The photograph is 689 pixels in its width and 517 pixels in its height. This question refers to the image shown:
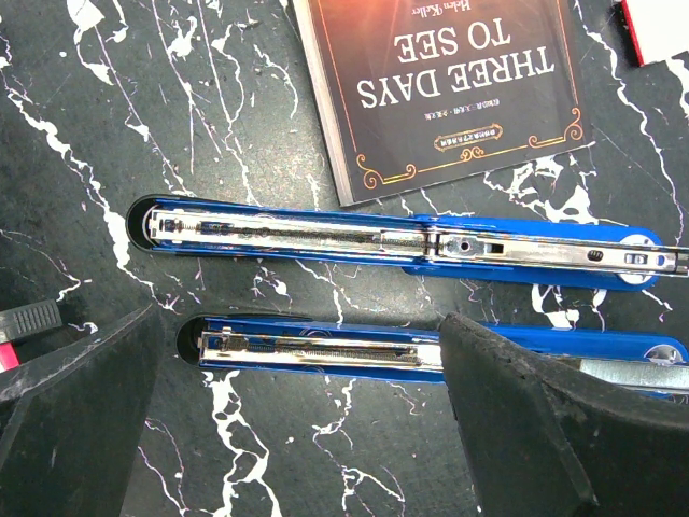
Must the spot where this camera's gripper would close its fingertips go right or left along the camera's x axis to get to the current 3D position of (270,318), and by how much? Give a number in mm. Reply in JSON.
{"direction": "left", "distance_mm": 23}

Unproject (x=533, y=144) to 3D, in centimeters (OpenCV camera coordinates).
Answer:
(10.0, -6.0, 25.6)

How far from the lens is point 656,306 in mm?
288

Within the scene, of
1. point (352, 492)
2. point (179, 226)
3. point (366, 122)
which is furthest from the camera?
point (352, 492)

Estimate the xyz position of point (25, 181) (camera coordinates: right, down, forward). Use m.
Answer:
(-0.154, -0.037, 0.212)

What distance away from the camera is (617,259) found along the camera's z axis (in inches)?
9.85

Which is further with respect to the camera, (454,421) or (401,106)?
(454,421)

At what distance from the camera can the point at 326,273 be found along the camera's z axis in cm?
24.6

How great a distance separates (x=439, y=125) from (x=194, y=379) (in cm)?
18.1

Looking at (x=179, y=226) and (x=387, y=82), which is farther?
(x=387, y=82)

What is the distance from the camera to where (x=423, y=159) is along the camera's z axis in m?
0.240

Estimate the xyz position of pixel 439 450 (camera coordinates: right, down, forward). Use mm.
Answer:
(53, 108, 265)

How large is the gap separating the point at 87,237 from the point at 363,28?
0.169 metres

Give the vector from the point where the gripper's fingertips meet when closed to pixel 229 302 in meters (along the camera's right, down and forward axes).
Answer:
(-0.044, 0.003, 0.087)

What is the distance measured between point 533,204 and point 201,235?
0.595ft

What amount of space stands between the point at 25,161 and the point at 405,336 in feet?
0.665

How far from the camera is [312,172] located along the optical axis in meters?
0.241

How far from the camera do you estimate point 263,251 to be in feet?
0.717

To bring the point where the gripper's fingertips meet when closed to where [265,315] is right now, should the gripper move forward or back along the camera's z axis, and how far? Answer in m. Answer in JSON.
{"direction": "forward", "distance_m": 0.090}

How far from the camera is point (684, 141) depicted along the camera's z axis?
28.6cm

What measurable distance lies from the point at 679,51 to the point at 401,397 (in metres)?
0.249

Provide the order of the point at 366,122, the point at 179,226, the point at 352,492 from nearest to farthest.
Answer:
the point at 179,226, the point at 366,122, the point at 352,492

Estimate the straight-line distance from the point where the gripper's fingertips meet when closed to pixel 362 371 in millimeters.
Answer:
87

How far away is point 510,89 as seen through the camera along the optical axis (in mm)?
252

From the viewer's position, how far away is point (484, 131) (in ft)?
0.818

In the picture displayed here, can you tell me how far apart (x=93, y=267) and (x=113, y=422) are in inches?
5.40
